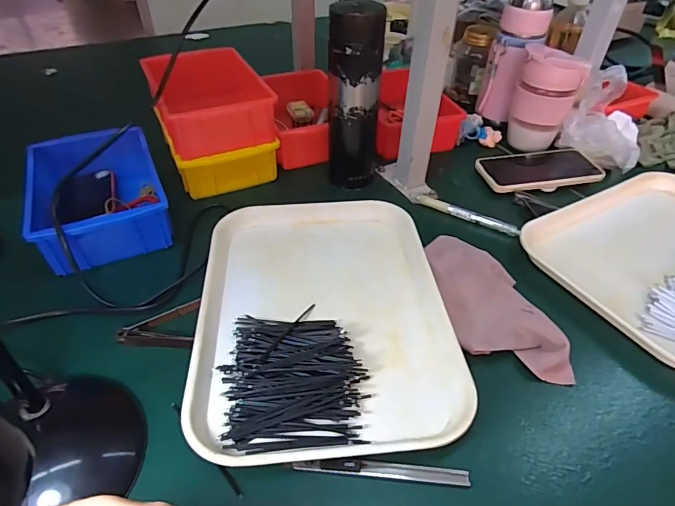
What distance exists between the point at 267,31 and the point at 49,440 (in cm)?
109.4

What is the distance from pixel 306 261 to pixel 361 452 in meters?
0.210

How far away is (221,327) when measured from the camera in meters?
0.409

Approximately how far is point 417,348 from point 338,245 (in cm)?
14.9

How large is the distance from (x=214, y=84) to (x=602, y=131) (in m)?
0.534

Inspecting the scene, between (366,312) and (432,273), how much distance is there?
3.26 inches

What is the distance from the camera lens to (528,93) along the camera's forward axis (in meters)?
0.630

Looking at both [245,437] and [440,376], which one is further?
[440,376]

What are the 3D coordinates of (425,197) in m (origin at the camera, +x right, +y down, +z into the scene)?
(0.115, -0.073, 0.567)

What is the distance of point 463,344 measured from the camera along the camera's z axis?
391mm

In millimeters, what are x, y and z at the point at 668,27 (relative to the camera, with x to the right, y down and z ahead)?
(917, -626, 1200)

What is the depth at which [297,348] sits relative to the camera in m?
0.379

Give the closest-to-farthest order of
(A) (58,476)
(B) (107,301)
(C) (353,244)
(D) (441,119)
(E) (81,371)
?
(A) (58,476)
(E) (81,371)
(B) (107,301)
(C) (353,244)
(D) (441,119)

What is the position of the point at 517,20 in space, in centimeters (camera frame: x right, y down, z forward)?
(26.6, -34.4, 64.1)

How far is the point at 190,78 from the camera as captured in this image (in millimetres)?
503

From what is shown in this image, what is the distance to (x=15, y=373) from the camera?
0.308 metres

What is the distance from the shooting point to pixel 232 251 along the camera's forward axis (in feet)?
1.564

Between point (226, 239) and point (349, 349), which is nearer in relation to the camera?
point (349, 349)

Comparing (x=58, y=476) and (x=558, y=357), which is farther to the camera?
(x=558, y=357)

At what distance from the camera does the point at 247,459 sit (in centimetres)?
30.8

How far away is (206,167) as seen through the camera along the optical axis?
0.543 metres

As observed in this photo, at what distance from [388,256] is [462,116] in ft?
0.976

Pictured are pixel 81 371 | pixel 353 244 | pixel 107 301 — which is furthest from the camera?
pixel 353 244
